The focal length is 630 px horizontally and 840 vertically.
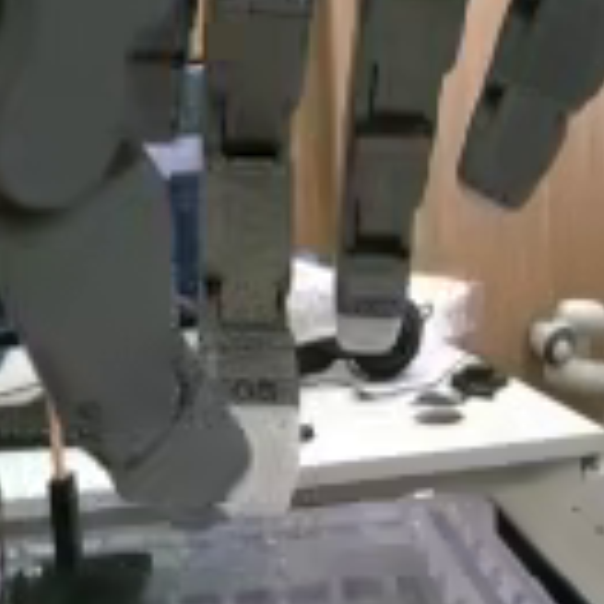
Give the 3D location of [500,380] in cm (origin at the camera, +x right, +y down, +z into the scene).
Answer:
(26.5, 8.0, 86.9)

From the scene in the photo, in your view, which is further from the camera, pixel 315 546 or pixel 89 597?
pixel 315 546

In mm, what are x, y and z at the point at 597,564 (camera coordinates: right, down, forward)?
(135, 91, 295)

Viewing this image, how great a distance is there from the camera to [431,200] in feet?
8.244

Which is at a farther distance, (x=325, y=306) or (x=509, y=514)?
(x=325, y=306)

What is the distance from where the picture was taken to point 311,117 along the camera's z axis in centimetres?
266.6

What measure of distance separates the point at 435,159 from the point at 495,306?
19.63 inches

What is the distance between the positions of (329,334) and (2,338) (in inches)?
21.21

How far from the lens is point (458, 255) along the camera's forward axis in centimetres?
253.4

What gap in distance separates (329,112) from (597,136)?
3.560 feet

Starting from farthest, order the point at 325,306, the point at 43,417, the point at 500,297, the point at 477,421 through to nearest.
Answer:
the point at 500,297 > the point at 325,306 > the point at 43,417 > the point at 477,421

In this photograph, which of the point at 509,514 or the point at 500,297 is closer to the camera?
the point at 509,514

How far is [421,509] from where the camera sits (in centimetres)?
36.1

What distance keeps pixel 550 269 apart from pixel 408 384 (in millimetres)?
1918

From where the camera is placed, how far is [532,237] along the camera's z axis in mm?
2592

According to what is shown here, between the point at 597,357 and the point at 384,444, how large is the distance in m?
2.275

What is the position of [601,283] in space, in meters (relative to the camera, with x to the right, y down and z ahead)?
(1.232, -0.054, 2.713)

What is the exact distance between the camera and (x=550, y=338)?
7.865 feet

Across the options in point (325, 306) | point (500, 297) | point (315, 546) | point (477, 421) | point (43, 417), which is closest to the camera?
point (315, 546)

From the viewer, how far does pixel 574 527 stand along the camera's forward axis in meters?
0.330

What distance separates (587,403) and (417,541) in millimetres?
2478

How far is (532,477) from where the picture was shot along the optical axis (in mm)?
676

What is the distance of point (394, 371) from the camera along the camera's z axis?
957mm
